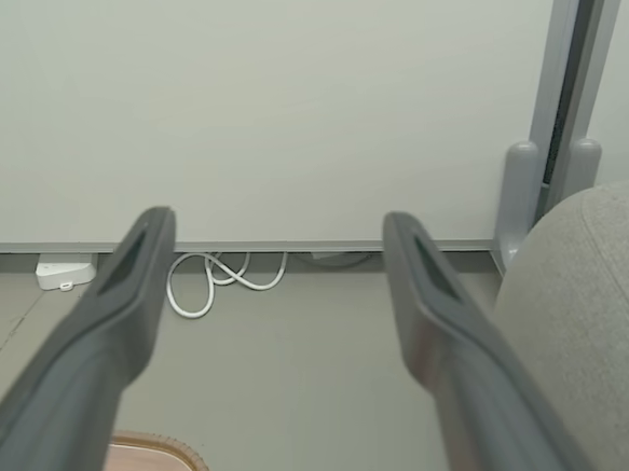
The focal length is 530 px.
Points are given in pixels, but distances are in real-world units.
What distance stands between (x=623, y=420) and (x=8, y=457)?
316mm

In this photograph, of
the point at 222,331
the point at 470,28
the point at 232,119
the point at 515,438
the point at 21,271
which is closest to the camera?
the point at 515,438

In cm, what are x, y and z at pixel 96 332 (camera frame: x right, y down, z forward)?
(-3.2, 1.4, 7.7)

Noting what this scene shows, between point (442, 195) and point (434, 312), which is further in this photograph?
point (442, 195)

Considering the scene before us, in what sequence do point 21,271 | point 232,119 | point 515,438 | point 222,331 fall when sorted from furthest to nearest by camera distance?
point 21,271 > point 222,331 > point 232,119 > point 515,438

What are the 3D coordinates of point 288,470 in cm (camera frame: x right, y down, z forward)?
(-3.0, 26.3, 60.7)

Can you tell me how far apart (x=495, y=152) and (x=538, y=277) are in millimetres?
341

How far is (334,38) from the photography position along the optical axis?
631 millimetres

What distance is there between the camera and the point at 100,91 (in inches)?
26.80

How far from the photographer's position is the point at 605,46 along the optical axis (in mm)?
629

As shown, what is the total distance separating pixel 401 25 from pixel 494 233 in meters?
0.34

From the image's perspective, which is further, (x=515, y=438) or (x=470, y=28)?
(x=470, y=28)

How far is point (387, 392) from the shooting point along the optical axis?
69.0 centimetres

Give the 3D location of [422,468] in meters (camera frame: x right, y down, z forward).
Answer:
(0.118, 0.257, 0.607)

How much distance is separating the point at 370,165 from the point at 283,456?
386 mm

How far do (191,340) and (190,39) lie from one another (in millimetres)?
418

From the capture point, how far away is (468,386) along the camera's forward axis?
2.84 inches

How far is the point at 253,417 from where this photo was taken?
662mm

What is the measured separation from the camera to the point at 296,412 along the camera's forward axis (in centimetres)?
66.9

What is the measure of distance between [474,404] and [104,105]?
722mm

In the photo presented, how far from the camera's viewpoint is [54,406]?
67mm

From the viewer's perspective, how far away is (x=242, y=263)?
2.950 ft

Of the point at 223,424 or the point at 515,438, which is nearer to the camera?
the point at 515,438
